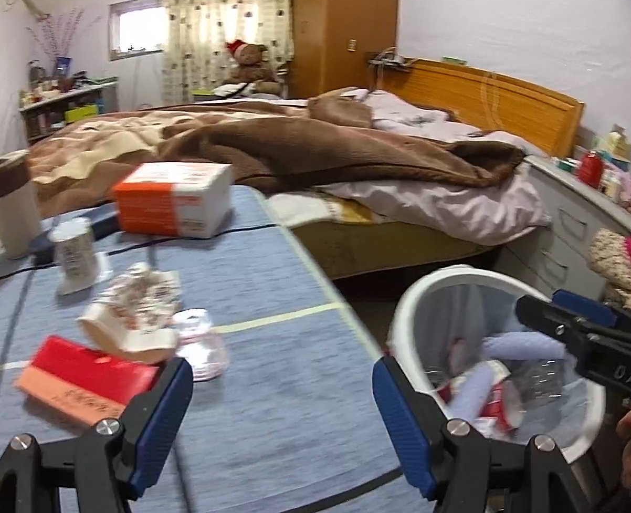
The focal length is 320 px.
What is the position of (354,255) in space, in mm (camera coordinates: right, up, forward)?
(92, 3, 758)

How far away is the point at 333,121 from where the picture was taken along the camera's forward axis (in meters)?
0.99

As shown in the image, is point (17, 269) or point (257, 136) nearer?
point (17, 269)

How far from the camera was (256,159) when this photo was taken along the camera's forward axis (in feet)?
2.39

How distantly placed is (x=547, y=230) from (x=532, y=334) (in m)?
0.63

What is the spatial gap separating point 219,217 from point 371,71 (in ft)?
6.39

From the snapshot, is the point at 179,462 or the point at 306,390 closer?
the point at 179,462

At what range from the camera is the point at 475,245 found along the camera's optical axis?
0.86 metres

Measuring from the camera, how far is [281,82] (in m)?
2.42

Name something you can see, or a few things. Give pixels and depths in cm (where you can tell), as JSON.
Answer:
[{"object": "white trash bin", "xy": [412, 306], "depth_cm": 28.4}, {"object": "orange-and-white box", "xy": [173, 206], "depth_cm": 33.9}, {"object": "crumpled paper cup", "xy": [134, 311], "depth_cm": 23.0}, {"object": "clear plastic lid", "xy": [202, 343]}, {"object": "small cup", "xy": [76, 253], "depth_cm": 25.3}, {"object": "red flat box", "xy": [86, 382], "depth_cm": 17.0}]

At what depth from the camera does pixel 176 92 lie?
2187 mm

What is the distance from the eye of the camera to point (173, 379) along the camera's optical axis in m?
0.09

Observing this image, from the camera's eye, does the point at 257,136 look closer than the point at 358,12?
Yes

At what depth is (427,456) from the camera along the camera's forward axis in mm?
67

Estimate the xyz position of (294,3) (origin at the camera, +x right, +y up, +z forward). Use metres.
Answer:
(-0.099, 2.028, 1.995)

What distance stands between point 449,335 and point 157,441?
13.81 inches

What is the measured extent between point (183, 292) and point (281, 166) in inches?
20.46

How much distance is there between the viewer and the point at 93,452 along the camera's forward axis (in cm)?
5.3
